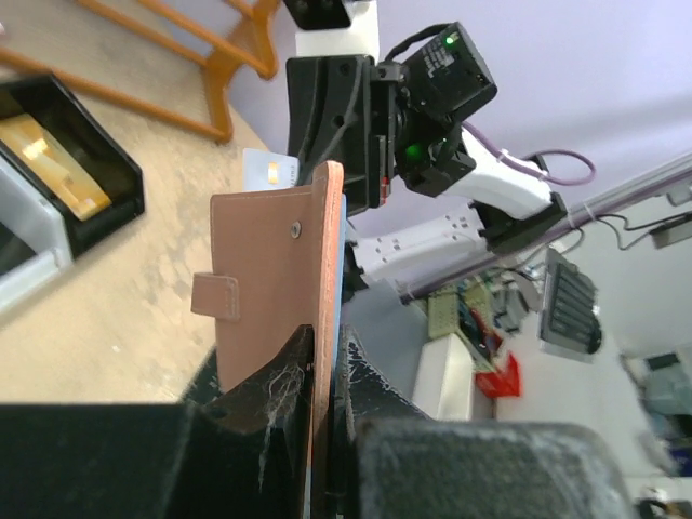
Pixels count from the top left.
Q: Estimate the left/right move needed to align the gripper with the pale credit card at (268, 169).
A: left: 4 centimeters
Q: How far forward along the approach axis does the pale credit card at (268, 169) sit relative to the gripper's fingertips?
A: about 12 centimeters
